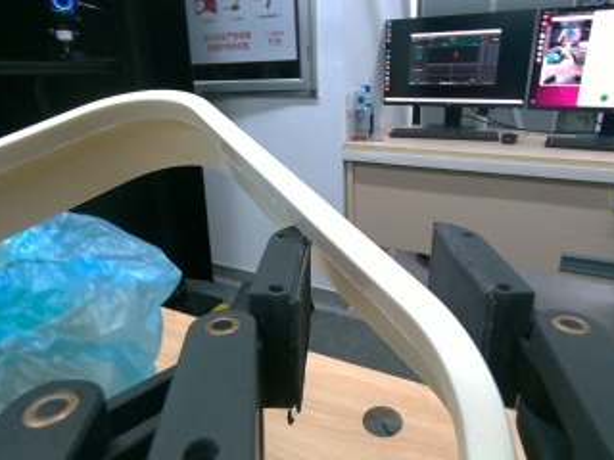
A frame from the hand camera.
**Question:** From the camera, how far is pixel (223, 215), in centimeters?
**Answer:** The range from the camera to pixel (223, 215) is 199.1 centimeters.

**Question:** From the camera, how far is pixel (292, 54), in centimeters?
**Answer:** The range from the camera to pixel (292, 54) is 153.4 centimeters.

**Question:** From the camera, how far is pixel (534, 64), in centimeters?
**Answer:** The range from the camera to pixel (534, 64) is 148.9 centimeters.

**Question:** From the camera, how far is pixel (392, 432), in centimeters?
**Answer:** The range from the camera to pixel (392, 432) is 49.1 centimeters.

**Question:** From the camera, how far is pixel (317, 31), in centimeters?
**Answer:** The range from the camera to pixel (317, 31) is 147.5 centimeters.

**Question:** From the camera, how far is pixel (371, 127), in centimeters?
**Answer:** The range from the camera to pixel (371, 127) is 161.3 centimeters.

